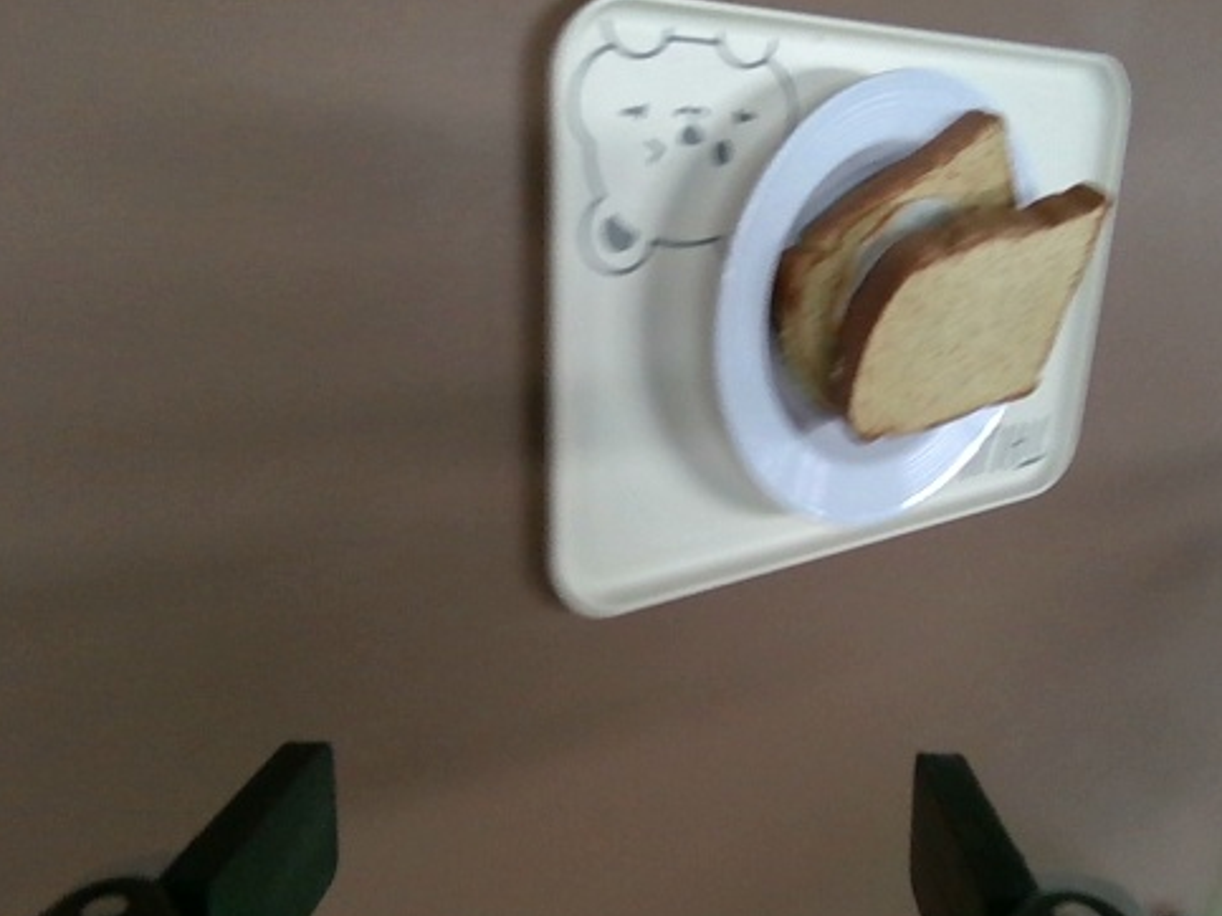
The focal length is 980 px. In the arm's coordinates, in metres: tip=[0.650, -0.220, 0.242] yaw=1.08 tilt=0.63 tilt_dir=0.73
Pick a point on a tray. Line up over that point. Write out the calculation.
Tray: pixel (676, 94)
Spot straight below the gripper: (277, 451)
Error right in the picture ≈ 0.175 m
Error up in the picture ≈ 0.125 m
Picture right, in the arm's axes = (cos(yaw), sin(yaw)) = (cos(1.08), sin(1.08)) = (0.471, 0.882)
Picture up, in the arm's axes = (-sin(yaw), cos(yaw)) = (-0.882, 0.471)
Move = error right * picture right + error up * picture up = 0.175 * (0.471, 0.882) + 0.125 * (-0.882, 0.471) = (-0.028, 0.213) m
New position = tip + move = (0.650, -0.220) + (-0.028, 0.213) = (0.622, -0.007) m
Distance to move = sqrt((-0.028)^2 + 0.213^2) = 0.215 m
Lined up before moving (within 0.02 m)? 0.215 >= 0.02, so no
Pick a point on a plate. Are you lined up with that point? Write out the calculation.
Plate: pixel (800, 454)
Spot straight below the gripper: (277, 451)
Error right in the picture ≈ 0.242 m
Error up in the picture ≈ -0.046 m
Picture right, in the arm's axes = (cos(yaw), sin(yaw)) = (cos(1.08), sin(1.08)) = (0.471, 0.882)
Picture up, in the arm's axes = (-sin(yaw), cos(yaw)) = (-0.882, 0.471)
Move = error right * picture right + error up * picture up = 0.242 * (0.471, 0.882) + (-0.046) * (-0.882, 0.471) = (0.155, 0.192) m
New position = tip + move = (0.650, -0.220) + (0.155, 0.192) = (0.805, -0.028) m
Distance to move = sqrt(0.155^2 + 0.192^2) = 0.247 m
Lined up (within 0.02 m)? 0.247 >= 0.02, so no
